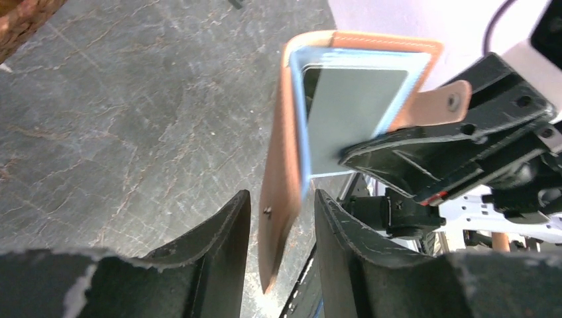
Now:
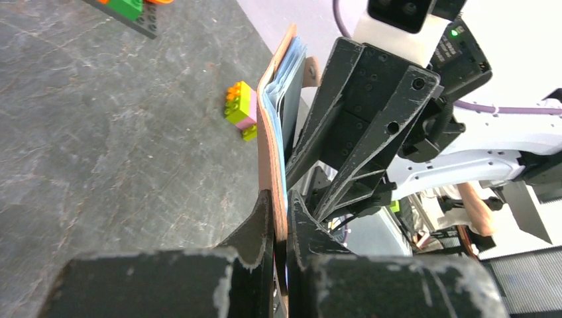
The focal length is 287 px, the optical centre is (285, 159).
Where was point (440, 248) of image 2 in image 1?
hidden
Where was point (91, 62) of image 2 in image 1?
[178, 24]
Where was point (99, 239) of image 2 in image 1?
[153, 210]
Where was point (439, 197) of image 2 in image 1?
[465, 231]
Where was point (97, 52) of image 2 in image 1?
[185, 14]
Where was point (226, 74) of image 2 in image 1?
hidden
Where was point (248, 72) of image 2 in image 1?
hidden
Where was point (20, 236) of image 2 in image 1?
[87, 193]
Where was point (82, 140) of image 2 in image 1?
[156, 104]
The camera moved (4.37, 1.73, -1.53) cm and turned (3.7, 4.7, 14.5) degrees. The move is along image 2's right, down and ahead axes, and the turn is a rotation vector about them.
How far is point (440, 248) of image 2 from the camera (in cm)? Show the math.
Match in image 1: hidden, so can't triangulate
Estimated depth ≈ 351.2 cm
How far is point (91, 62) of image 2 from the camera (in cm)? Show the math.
Match in image 1: (178, 24)
Lens distortion: small
Corrected for the turn = (178, 24) rotated by (-3.7, -4.7, -14.5) degrees = (125, 75)
Disparity in x = 125 - 91 = 34 px
Pixels from centre = 125 - 285 = -160 px
Depth = (focal length * move right - pixels from centre * move ahead) / disparity = (287 * 4.37 - (-160) * (-1.53)) / 34 = (1254.19 - 244.8) / 34 = 1009.39 / 34 = 29.7 cm
